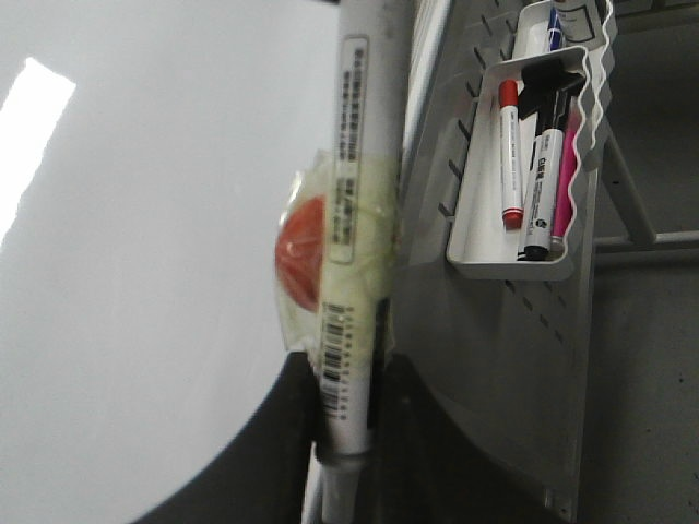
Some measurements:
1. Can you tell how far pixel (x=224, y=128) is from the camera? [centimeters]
25.1 centimeters.
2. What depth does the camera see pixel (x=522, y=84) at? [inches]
I'd estimate 18.1 inches.
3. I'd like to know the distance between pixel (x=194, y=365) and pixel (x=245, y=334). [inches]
The distance is about 0.9 inches.
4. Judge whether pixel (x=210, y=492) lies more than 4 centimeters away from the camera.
Yes
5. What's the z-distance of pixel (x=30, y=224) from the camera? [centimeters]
About 21.8 centimeters from the camera.
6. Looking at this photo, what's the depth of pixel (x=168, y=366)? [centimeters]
About 21.0 centimeters.
